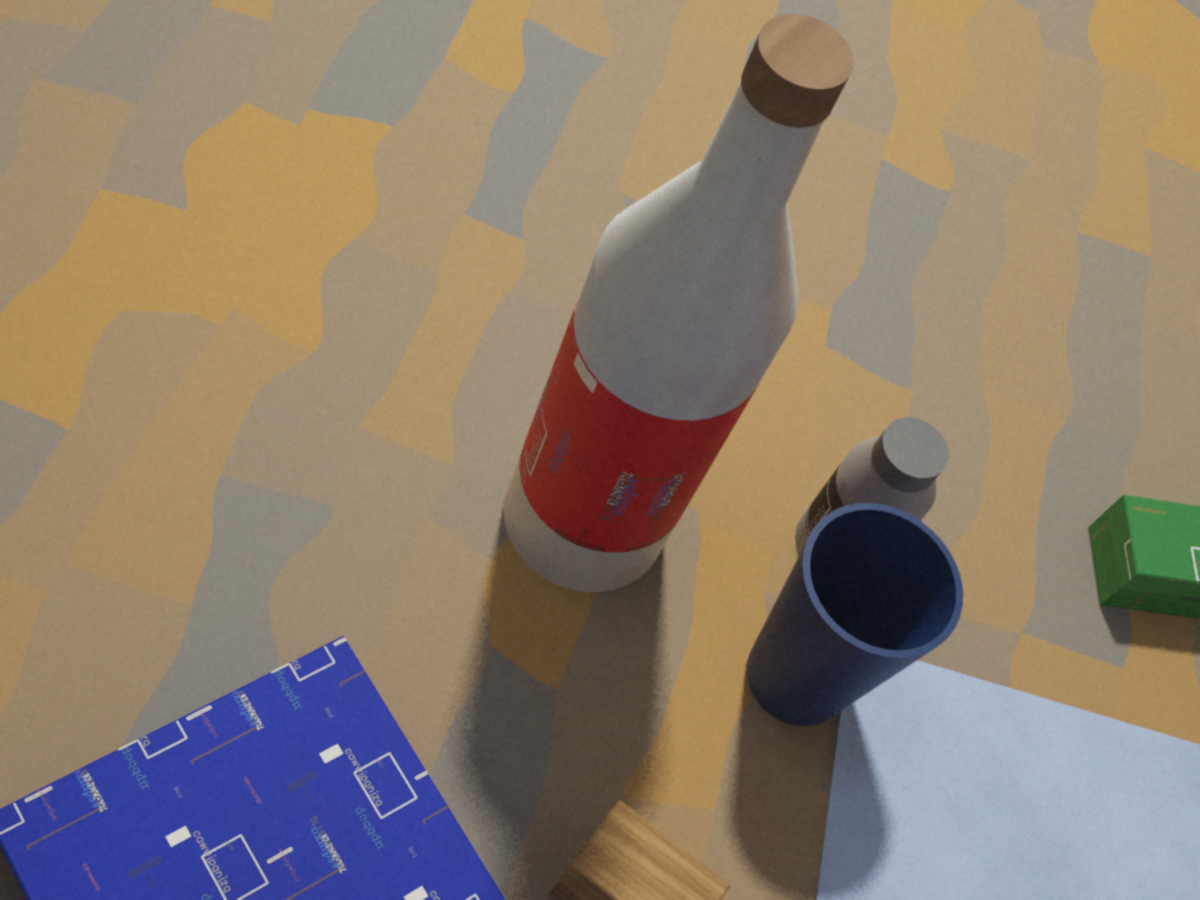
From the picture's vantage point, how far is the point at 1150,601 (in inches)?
29.54

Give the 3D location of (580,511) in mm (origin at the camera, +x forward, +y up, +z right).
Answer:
(639, -25, -8)

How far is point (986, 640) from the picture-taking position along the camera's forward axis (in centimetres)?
73.2

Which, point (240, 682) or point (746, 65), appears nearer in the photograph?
point (746, 65)

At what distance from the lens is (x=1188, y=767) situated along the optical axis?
720 millimetres

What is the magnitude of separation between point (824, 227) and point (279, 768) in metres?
0.422

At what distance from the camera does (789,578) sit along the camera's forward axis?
628mm

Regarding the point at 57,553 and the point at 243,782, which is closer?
the point at 243,782

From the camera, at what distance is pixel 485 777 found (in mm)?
642

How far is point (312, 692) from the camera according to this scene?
0.611m

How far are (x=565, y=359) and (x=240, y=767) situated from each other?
0.198 m

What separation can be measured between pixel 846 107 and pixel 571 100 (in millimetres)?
163

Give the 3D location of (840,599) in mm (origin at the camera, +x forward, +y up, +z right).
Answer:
(678, -65, 105)

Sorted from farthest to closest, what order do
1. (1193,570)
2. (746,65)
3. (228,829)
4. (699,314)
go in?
(1193,570)
(228,829)
(699,314)
(746,65)

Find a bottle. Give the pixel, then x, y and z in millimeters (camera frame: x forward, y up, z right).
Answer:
(674, 328), at (533, 42, 26)

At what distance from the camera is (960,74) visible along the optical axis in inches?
36.47

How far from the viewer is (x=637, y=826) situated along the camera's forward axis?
60.1cm

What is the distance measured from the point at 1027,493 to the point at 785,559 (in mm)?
141
